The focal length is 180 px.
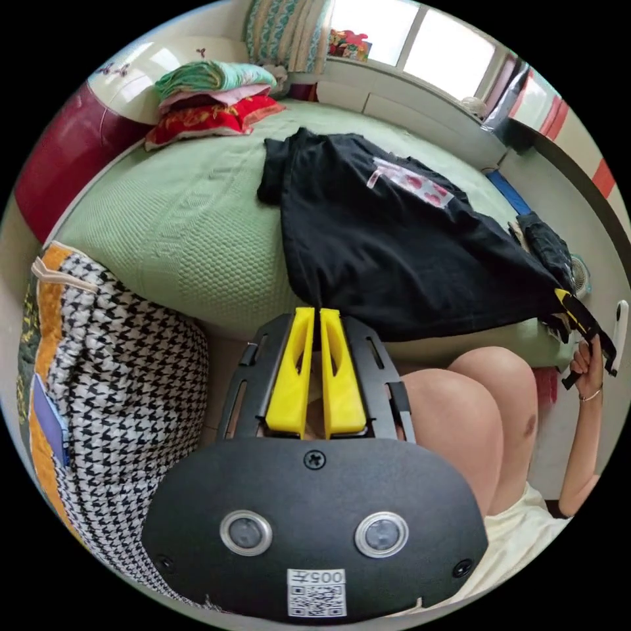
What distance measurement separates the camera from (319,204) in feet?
1.004

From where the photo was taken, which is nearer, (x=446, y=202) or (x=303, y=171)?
(x=303, y=171)

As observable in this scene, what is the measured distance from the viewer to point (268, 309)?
0.941ft

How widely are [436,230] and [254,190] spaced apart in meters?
0.418

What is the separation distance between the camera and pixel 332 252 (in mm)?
289

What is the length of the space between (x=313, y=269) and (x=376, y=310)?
4.93 inches

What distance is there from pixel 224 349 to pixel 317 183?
0.714m

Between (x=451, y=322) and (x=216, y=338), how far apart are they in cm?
84.1

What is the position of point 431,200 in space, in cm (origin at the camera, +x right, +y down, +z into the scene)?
(28.2, -29.7, 35.3)

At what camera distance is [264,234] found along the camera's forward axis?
288 millimetres

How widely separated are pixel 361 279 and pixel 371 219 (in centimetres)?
13.9

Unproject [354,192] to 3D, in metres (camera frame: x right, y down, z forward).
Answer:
(0.072, -0.254, 0.312)

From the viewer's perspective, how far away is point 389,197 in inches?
12.90

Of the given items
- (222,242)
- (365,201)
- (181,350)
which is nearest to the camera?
(222,242)

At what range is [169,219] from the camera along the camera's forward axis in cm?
25.0

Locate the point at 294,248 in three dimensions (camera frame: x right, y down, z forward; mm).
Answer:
(-36, -107, 264)

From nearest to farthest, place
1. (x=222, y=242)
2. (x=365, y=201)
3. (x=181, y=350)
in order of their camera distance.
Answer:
(x=222, y=242) < (x=365, y=201) < (x=181, y=350)

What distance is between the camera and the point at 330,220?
0.305 meters

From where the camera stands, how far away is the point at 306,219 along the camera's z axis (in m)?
0.292

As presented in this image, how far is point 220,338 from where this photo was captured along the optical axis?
0.746m

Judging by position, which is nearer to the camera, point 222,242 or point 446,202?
point 222,242

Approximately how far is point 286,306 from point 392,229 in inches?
10.35

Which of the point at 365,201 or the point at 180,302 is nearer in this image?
the point at 180,302
